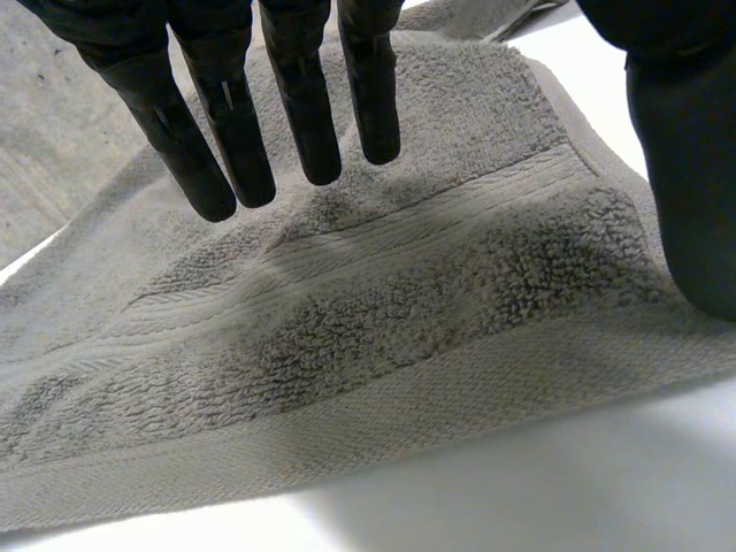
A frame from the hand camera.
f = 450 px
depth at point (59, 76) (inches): 22.3
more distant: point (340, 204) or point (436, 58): point (436, 58)
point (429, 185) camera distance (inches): 6.8
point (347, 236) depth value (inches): 6.7
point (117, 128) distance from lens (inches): 24.3
